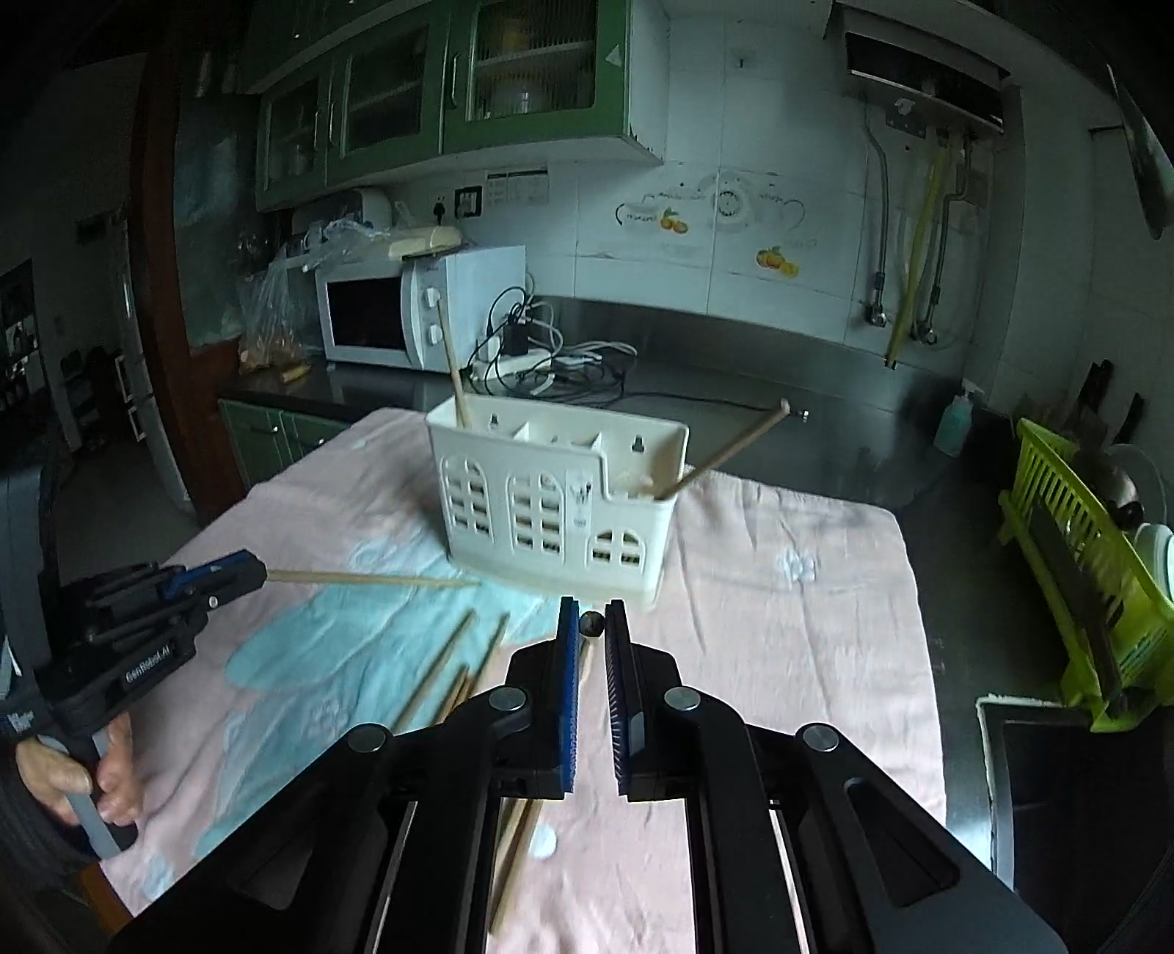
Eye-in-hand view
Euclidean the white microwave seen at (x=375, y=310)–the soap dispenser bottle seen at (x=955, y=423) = 1.24 metres
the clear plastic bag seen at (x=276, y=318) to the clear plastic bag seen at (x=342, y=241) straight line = 0.35 metres
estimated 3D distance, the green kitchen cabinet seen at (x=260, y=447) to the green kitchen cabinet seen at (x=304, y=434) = 0.26 metres
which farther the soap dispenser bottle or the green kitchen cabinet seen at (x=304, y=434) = the green kitchen cabinet
